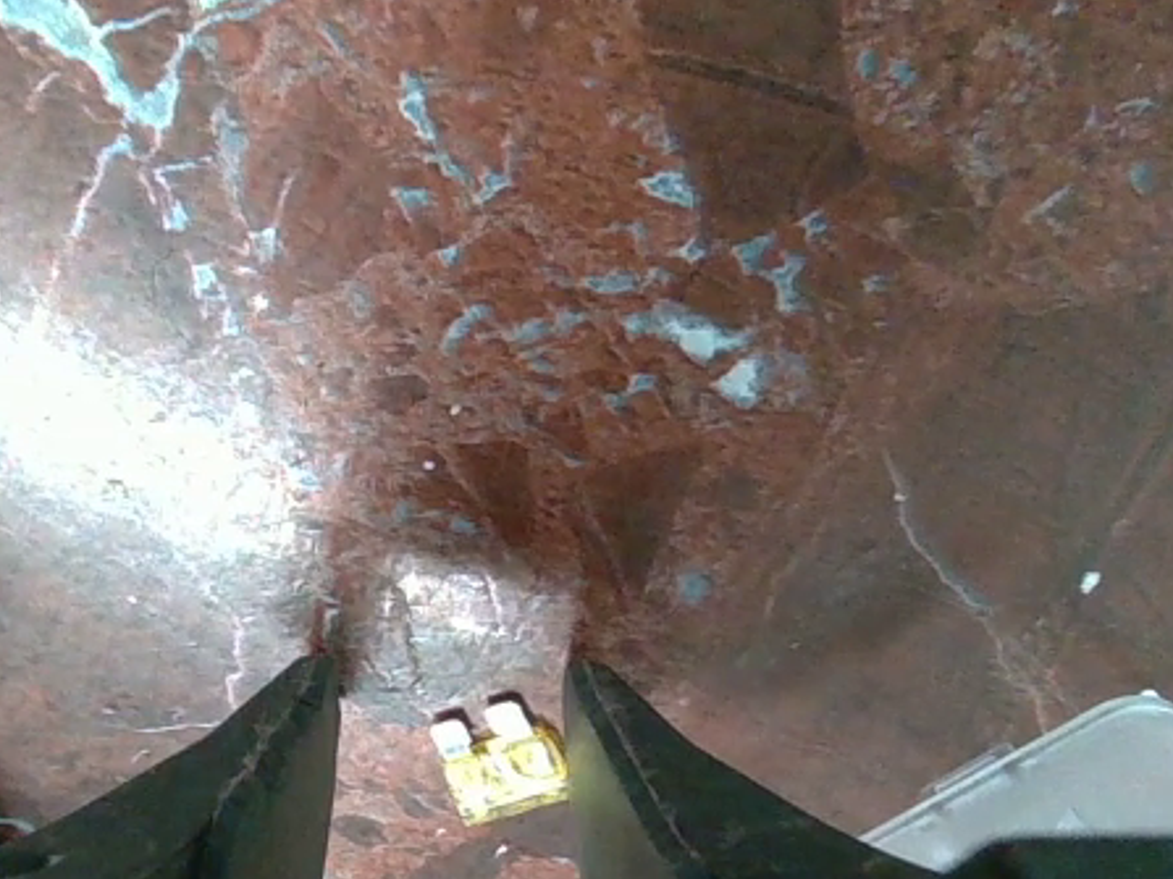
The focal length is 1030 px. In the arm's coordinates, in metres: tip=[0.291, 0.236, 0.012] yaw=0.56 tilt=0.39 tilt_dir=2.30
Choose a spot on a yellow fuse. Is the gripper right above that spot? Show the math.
Yellow fuse: at (497, 772)
Going straight down, the gripper lands at: (417, 669)
Gap right in the picture ~ 0.012 m
Gap up in the picture ~ -0.019 m
Picture right, in the arm's axes = (cos(yaw), sin(yaw)) = (cos(0.56), sin(0.56)) = (0.847, 0.531)
Picture up, in the arm's axes = (-sin(yaw), cos(yaw)) = (-0.531, 0.847)
Move = gap right * picture right + gap up * picture up = 0.012 * (0.847, 0.531) + (-0.019) * (-0.531, 0.847) = (0.020, -0.010) m
Target = tip + move = (0.291, 0.236) + (0.020, -0.010) = (0.311, 0.226) m
Distance to move = sqrt(0.020**2 + (-0.010)**2) = 0.022 m
Lined up (within 0.02 m)? 0.022 >= 0.02, so no
